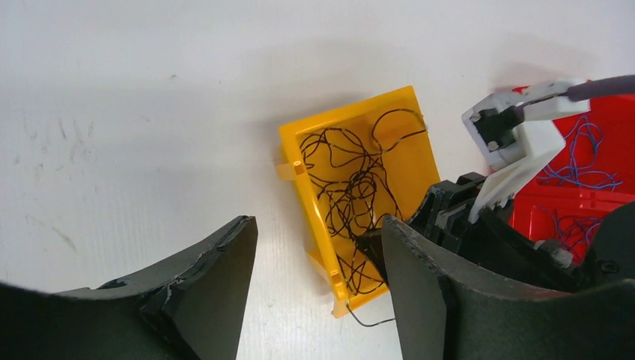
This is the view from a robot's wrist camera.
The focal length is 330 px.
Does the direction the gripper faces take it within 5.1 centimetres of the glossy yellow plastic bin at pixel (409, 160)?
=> no
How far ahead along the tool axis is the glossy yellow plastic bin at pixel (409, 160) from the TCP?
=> About 11.8 centimetres, forward only.
